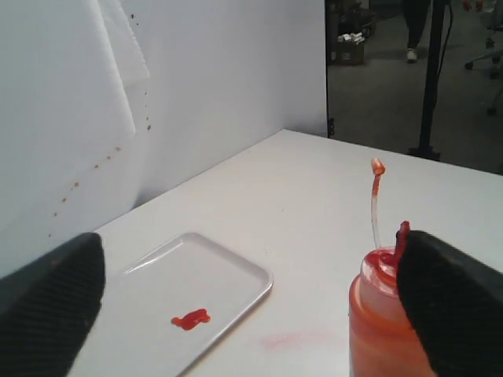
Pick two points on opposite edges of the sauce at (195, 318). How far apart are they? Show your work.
Real size ≈ 4.1 cm
Edge pixels: (175, 325), (209, 314)
Size in pixels = √((209 − 175)² + (325 − 314)²) = 36 px
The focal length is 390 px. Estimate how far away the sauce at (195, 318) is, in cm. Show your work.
Distance from the camera = focal length × real size ÷ size in pixels = 390 × 4.1 ÷ 36 = 44.4 cm
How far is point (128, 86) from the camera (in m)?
0.640
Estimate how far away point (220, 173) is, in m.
0.785
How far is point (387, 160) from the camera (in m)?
0.745
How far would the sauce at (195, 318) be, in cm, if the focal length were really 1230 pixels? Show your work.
Distance from the camera = focal length × real size ÷ size in pixels = 1230 × 4.1 ÷ 36 = 140.1 cm
